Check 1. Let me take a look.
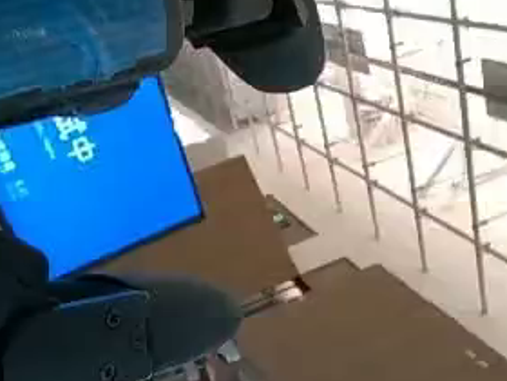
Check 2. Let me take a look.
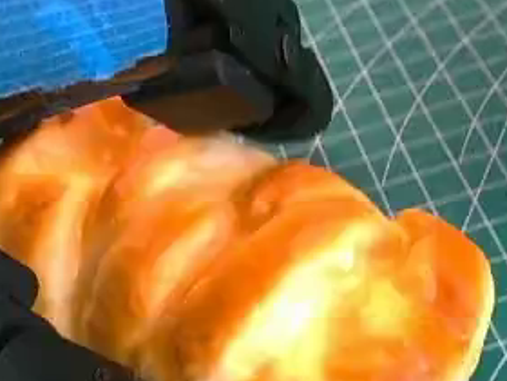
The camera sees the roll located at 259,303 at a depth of 0.12m.
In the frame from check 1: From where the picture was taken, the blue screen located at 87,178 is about 1.12m away.
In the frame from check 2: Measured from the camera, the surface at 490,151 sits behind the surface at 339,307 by 0.06m.
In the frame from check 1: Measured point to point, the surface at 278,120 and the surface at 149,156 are 4.01m apart.
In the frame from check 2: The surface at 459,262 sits 0.13m from the camera.
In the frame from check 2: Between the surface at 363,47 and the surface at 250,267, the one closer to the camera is the surface at 250,267.
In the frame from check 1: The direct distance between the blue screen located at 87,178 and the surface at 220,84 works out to 3.81m.
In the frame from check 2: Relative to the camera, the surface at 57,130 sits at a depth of 0.14m.
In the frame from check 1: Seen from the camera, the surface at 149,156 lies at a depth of 1.16m.
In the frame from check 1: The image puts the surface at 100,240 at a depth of 1.17m.
